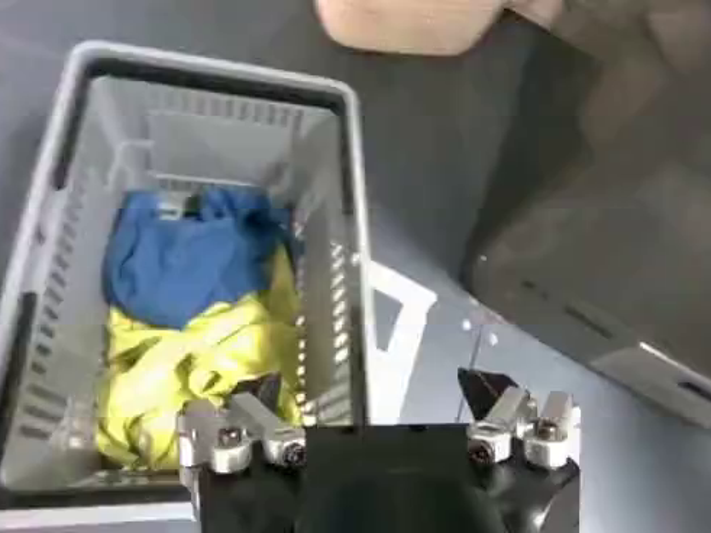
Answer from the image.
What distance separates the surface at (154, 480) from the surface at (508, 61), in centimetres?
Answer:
~104.9 cm.
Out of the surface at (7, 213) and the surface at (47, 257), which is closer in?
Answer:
The surface at (47, 257).
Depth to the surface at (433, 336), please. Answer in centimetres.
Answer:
~72.6 cm.
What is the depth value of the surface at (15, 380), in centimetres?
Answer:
~36.6 cm.
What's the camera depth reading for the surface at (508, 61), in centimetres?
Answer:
~106.3 cm.
